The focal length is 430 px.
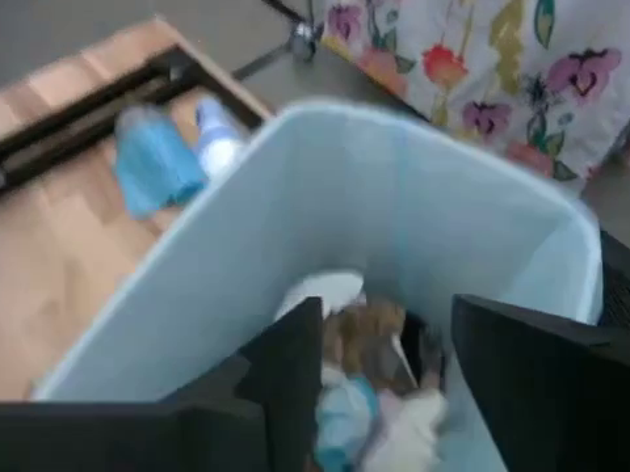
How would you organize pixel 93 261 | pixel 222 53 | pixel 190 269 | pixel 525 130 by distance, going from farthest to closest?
pixel 222 53, pixel 525 130, pixel 93 261, pixel 190 269

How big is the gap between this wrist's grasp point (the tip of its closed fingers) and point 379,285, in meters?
0.217

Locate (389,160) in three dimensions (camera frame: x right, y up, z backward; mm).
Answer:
(43, 44, -245)

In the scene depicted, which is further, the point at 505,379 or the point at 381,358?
the point at 381,358

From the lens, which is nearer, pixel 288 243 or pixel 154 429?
pixel 154 429

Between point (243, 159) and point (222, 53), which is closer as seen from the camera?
point (243, 159)

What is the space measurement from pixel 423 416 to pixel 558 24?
1041mm

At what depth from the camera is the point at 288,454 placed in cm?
7.6

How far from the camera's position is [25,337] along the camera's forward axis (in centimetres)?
47.6

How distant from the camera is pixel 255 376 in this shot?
0.222ft

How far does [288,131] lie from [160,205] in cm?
35.7

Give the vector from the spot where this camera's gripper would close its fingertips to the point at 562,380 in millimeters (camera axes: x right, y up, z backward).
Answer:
(18, -2, 48)

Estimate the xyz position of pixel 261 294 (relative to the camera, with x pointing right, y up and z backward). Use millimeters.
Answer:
(-35, -39, -289)

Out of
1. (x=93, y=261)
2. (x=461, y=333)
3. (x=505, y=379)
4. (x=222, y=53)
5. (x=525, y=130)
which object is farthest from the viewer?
(x=222, y=53)

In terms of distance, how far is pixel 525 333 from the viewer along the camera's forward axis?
0.232 ft

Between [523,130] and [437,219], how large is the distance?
3.752 feet

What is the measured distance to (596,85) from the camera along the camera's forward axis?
3.140 feet

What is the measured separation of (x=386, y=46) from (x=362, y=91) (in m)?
0.341

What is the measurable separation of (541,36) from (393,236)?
1.001 metres

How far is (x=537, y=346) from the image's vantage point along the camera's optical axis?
68 millimetres

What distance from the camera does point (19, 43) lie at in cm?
202.2

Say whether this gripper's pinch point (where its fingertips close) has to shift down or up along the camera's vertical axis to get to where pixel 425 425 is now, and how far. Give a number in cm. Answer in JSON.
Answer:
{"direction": "down", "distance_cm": 10.0}

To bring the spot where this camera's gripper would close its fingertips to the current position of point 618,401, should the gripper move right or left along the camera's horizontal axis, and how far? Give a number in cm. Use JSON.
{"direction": "right", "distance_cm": 1.9}

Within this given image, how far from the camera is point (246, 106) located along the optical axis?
61.2 centimetres

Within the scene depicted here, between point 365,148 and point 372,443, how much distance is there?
0.187 metres

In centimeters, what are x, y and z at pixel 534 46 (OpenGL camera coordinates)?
(55.3, 47.7, -102.5)

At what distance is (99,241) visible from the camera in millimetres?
530
